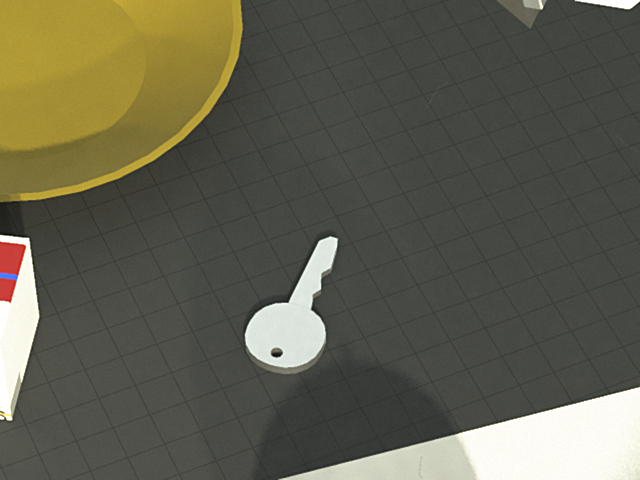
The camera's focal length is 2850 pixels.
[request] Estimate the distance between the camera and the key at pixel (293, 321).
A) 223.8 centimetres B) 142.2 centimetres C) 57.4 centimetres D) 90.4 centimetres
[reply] D)
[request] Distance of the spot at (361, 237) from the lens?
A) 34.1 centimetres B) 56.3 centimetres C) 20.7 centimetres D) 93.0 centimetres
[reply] D)
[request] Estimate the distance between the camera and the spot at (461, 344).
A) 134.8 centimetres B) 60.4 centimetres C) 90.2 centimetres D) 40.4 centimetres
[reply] C)
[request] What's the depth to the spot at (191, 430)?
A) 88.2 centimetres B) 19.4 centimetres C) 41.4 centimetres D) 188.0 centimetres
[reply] A)
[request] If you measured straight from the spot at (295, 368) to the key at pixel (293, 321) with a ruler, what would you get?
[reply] 1.8 centimetres
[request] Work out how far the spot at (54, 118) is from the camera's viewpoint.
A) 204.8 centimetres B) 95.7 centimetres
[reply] B)
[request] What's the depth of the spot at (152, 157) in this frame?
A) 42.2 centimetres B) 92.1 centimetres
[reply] B)
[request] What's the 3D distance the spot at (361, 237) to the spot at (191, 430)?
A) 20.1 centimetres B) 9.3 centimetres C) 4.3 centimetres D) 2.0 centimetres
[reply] B)
